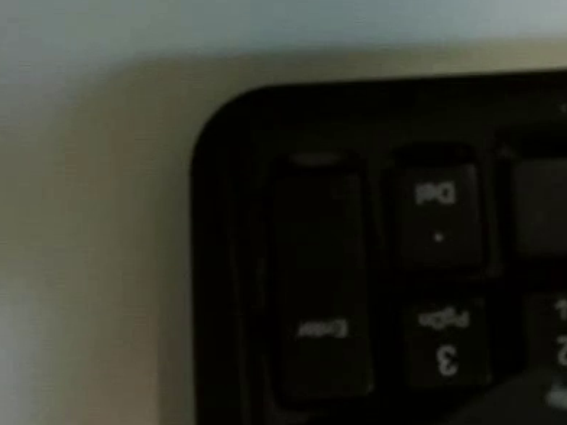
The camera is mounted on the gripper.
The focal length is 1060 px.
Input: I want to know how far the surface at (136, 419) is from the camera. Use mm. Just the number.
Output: 188
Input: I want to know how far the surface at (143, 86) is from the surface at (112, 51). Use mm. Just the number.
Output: 8
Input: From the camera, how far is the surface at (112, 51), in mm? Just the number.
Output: 191
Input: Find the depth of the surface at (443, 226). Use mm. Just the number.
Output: 167
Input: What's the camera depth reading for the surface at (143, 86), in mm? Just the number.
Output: 190
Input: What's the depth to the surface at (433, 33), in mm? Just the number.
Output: 186
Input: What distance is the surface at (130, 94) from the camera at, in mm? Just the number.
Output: 190
